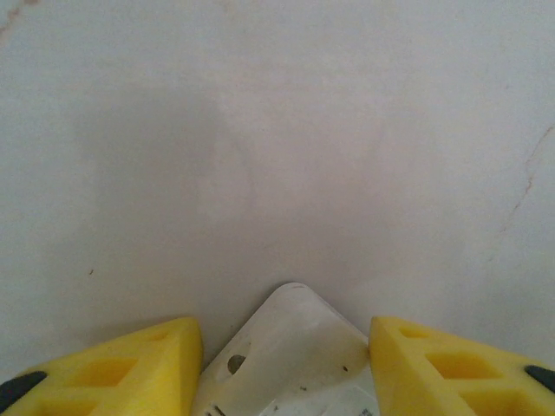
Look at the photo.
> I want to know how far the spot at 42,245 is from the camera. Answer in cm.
7.7 centimetres
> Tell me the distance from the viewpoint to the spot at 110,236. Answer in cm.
8.1 centimetres
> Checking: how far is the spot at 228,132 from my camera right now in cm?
8.6 centimetres
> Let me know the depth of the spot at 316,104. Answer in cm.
9.2 centimetres
